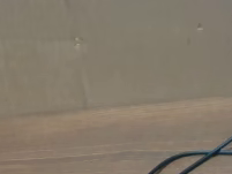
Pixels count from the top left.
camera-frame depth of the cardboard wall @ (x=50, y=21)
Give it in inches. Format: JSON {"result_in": 24.3}
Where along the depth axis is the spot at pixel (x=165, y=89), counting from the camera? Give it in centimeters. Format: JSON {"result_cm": 63.0}
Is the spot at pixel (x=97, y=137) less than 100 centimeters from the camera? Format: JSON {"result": true}
